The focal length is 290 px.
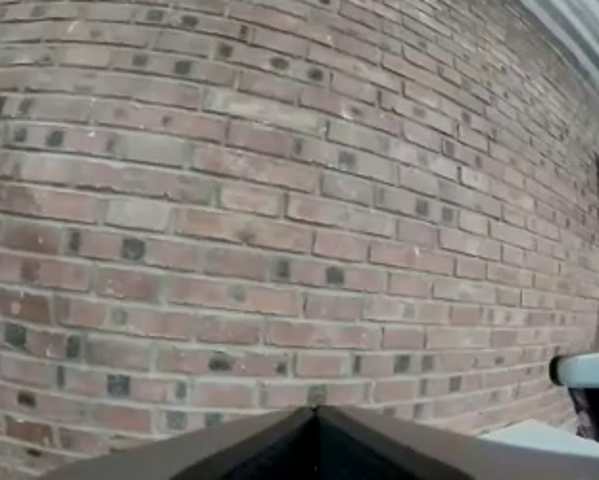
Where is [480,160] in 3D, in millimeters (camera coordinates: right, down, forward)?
(500, -232, 714)

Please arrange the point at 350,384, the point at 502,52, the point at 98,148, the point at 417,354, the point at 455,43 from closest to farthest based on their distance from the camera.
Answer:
the point at 98,148 → the point at 350,384 → the point at 417,354 → the point at 455,43 → the point at 502,52

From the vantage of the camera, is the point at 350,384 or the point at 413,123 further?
the point at 413,123

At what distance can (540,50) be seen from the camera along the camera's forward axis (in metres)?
0.97

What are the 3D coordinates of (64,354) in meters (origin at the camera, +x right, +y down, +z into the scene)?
(-0.404, 0.183, 0.397)

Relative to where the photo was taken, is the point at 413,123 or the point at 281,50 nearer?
the point at 281,50

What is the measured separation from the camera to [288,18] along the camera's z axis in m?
0.59

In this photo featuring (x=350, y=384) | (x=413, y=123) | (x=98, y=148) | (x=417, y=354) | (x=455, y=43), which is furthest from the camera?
(x=455, y=43)

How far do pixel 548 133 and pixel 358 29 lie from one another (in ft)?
2.76

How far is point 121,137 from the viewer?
0.47m

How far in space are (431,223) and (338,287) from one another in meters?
0.28

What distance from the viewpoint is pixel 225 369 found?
47.2 cm

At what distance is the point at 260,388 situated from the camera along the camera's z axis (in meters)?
0.48

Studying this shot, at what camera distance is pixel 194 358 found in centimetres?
46.0

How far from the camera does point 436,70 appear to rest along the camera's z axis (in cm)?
70.5

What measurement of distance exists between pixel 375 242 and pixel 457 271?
24.9 cm

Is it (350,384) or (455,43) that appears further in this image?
(455,43)

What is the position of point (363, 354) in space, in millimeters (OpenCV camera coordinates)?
(130, 233, 551)

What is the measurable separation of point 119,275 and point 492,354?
898 millimetres

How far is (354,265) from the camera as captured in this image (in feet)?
1.85

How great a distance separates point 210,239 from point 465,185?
2.066 feet

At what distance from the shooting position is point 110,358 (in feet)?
1.38

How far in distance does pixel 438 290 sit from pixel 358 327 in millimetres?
227
